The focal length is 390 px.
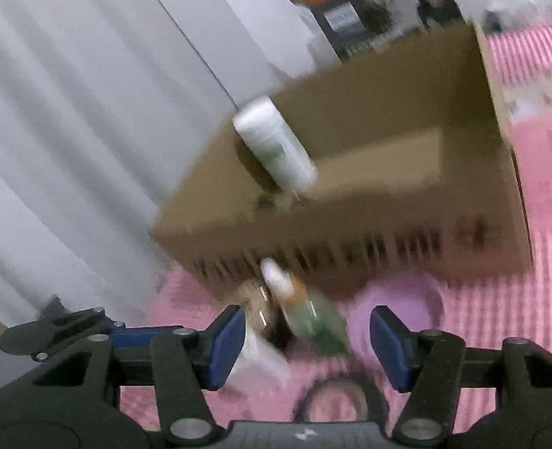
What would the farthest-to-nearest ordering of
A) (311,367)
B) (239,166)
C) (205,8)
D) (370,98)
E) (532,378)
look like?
1. (205,8)
2. (239,166)
3. (370,98)
4. (311,367)
5. (532,378)

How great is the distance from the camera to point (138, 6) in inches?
51.28

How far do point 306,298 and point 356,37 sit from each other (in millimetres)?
1075

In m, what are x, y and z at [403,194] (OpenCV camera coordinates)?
(0.074, -0.018, 0.220)

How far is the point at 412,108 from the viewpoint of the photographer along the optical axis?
392 mm

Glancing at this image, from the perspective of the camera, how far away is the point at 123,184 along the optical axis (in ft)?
4.082

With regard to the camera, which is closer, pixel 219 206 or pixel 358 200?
pixel 358 200

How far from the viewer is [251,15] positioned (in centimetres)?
139.1

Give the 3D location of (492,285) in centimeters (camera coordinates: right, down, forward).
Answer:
(15.7, 4.5, 25.0)

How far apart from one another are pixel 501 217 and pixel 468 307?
0.078 metres

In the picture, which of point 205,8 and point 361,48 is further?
point 205,8

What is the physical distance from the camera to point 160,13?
138.2 cm

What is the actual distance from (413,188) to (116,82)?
129.1 centimetres

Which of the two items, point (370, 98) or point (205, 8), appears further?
point (205, 8)

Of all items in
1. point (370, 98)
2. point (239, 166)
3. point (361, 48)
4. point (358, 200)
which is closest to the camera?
point (358, 200)

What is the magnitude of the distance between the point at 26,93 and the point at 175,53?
647 millimetres

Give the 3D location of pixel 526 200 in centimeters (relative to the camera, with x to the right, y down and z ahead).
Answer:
(20.7, -2.0, 27.7)

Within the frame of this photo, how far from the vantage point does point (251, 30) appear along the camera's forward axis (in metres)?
1.378

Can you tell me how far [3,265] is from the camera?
912 millimetres

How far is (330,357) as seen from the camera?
0.292 metres

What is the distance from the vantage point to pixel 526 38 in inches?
16.59

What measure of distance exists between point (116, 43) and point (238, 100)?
0.592 meters

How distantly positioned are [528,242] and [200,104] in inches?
57.55
